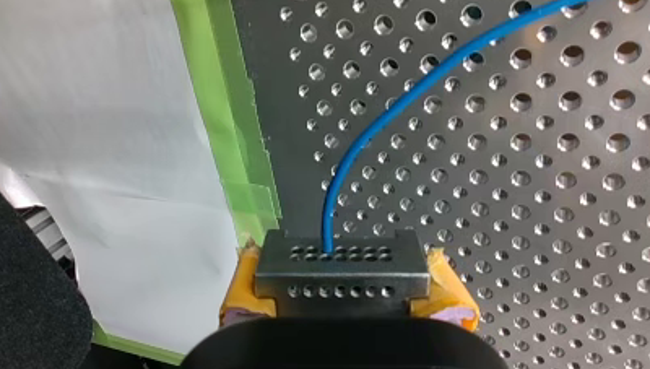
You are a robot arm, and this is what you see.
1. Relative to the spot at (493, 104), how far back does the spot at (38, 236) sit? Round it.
31 centimeters
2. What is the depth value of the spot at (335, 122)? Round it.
27 centimeters
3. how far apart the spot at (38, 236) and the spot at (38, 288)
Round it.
6 centimeters
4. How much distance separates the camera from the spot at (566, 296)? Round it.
27 centimeters
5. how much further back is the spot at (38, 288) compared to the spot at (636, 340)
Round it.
25 centimeters
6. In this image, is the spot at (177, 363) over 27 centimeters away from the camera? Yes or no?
Yes
